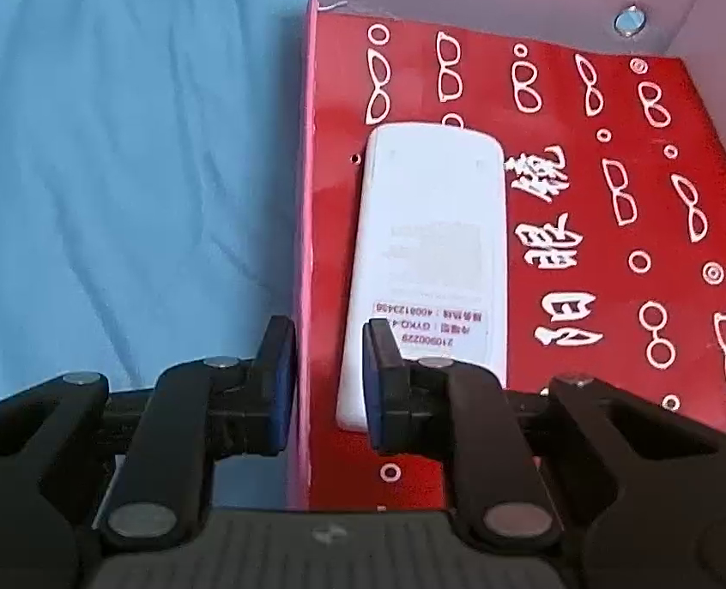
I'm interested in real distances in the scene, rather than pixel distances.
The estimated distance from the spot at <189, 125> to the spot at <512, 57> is 15.5 cm.
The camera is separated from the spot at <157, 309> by 23.6 cm.
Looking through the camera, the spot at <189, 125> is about 27.1 cm away.
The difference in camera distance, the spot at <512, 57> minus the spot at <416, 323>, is 7.4 cm.
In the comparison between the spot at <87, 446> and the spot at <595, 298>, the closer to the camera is the spot at <87, 446>.
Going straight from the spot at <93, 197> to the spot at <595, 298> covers 20.7 cm.
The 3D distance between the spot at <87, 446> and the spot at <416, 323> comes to 14.1 cm.
